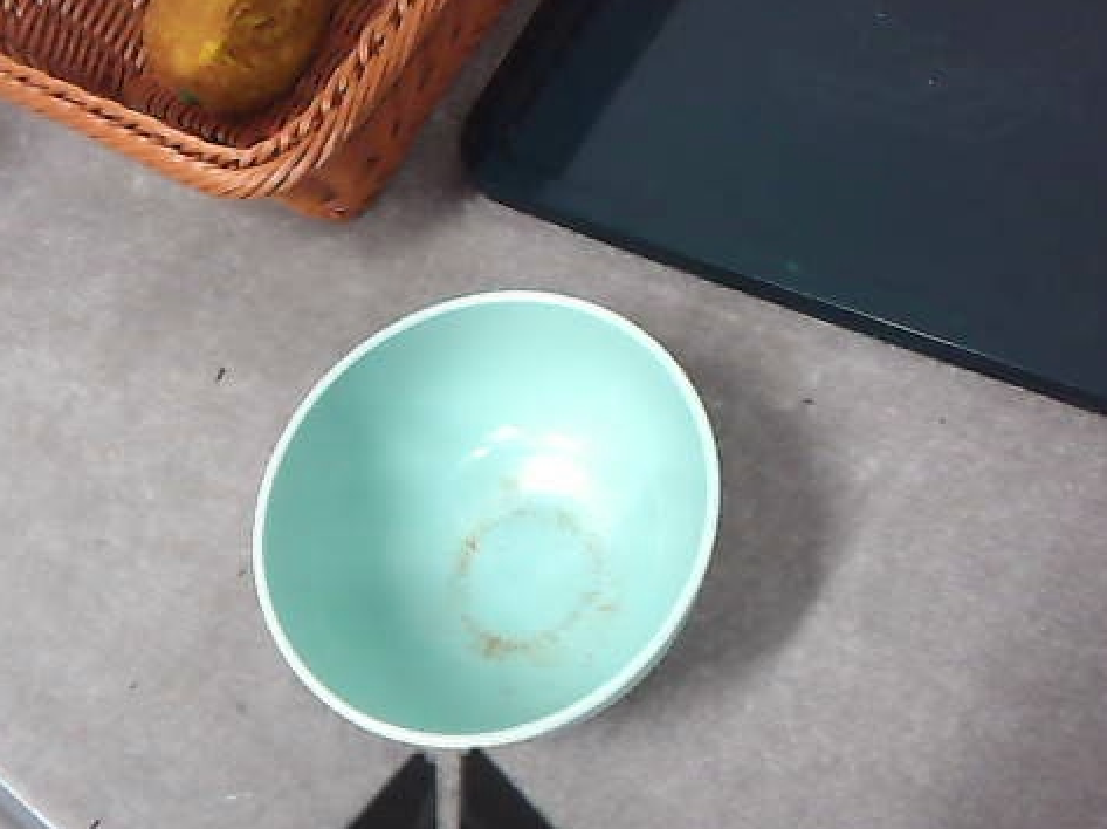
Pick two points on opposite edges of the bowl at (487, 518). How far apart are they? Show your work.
True size: about 12.0 cm
Edges: (260, 605), (711, 436)
Apparent size = sqrt((711 - 260)^2 + (605 - 436)^2) = 482 px
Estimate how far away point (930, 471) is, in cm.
27.9
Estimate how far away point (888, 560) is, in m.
0.275
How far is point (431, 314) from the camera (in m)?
0.282
